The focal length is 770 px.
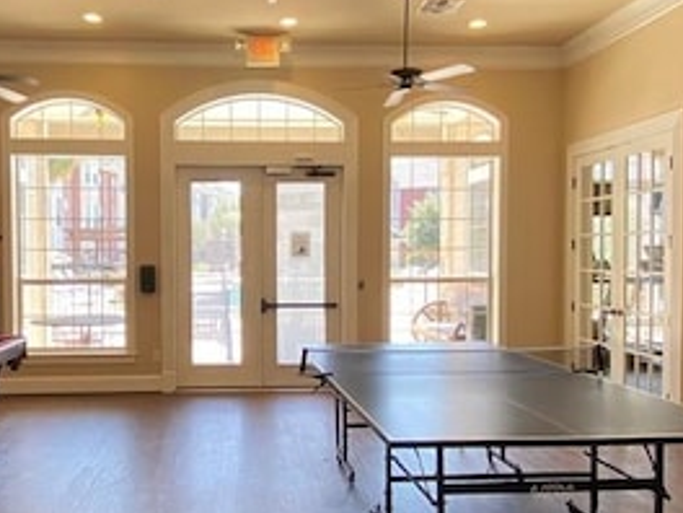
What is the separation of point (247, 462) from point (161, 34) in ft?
13.0

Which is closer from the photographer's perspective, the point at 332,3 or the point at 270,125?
the point at 332,3

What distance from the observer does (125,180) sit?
7147 millimetres

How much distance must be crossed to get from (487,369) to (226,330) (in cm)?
350

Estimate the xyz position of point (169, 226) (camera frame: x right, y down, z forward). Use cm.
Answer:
(-166, -28, 718)

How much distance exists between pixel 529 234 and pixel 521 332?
0.96 meters

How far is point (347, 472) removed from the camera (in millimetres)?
4563

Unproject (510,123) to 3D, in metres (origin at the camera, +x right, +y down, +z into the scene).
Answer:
(1.59, -1.28, 7.67)

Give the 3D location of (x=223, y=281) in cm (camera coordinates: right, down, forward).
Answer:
(-118, 25, 741)

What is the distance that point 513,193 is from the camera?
25.2 ft

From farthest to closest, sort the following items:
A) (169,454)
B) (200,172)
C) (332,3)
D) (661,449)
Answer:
(200,172)
(332,3)
(169,454)
(661,449)

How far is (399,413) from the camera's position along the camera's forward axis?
10.6ft

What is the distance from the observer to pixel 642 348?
6302 mm

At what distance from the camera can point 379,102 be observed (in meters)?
7.48

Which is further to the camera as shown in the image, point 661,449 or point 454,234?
point 454,234

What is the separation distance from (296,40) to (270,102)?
2.13ft

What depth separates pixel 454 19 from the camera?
6.67 metres

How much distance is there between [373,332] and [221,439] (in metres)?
2.46

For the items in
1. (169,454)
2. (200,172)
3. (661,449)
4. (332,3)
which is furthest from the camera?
(200,172)

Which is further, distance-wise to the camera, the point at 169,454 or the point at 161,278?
the point at 161,278

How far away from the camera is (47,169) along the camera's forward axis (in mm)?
7089

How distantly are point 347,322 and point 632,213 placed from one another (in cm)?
267

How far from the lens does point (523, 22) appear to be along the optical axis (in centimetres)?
683
